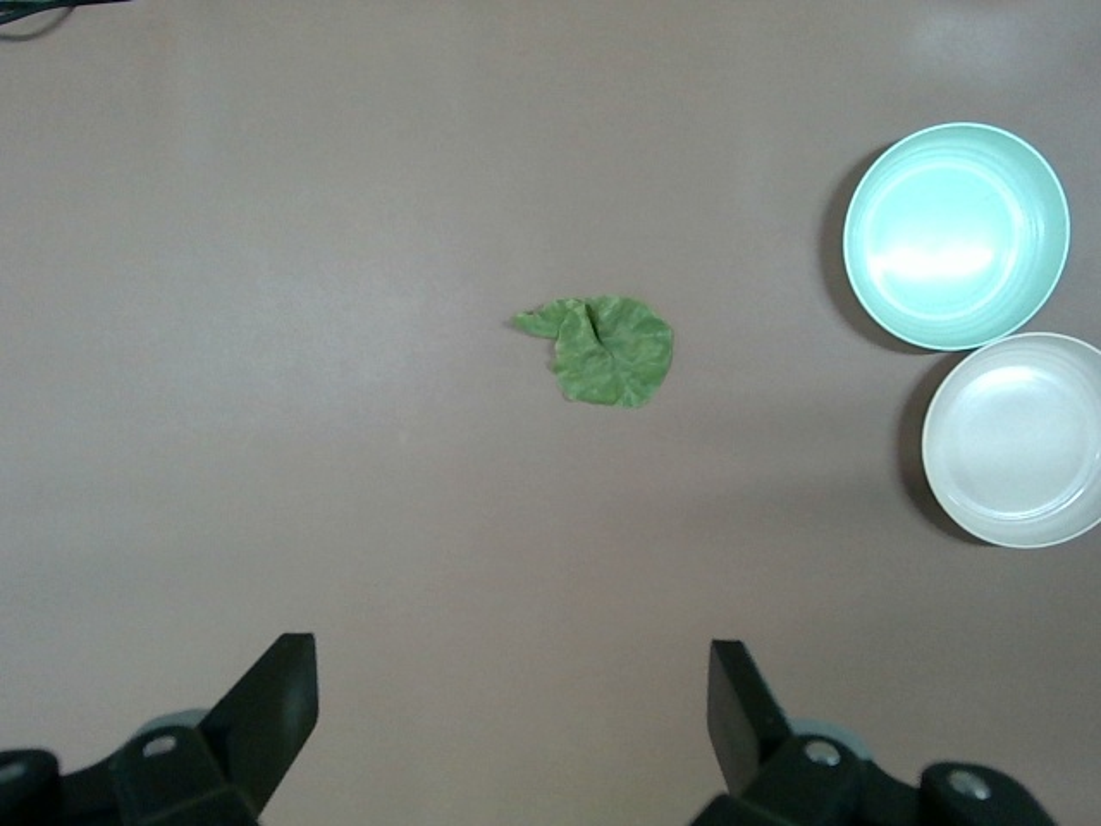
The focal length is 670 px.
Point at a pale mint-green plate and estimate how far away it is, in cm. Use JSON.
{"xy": [959, 233], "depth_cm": 60.7}
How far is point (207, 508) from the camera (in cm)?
65.3
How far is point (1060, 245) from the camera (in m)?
0.589
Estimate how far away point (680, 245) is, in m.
0.620
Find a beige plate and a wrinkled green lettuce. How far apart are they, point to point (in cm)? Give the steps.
Beige plate: at (1019, 439), depth ≈ 61.9 cm
Wrinkled green lettuce: at (602, 350), depth ≈ 62.6 cm
Offset in the image plane ≈ 39.9 cm
Depth offset = 62.6 - 61.9 = 0.7 cm
Distance = sqrt(offset in the image plane^2 + depth offset^2) = sqrt(39.9^2 + 0.7^2) = 39.9 cm
